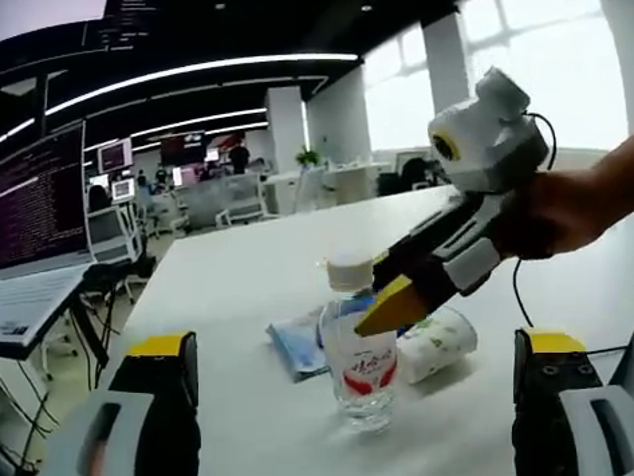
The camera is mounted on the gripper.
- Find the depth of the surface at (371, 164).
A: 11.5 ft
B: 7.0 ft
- A
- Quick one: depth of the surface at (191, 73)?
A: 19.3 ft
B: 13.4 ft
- B
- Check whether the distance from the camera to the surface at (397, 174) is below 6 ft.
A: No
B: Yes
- A
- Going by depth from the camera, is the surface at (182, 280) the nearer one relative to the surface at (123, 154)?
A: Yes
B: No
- A
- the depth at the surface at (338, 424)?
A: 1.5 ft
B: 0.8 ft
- B
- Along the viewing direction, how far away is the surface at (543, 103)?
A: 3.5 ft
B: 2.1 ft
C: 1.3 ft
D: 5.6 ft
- D
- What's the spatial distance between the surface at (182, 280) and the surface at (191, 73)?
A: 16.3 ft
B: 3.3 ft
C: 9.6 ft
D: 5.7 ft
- A
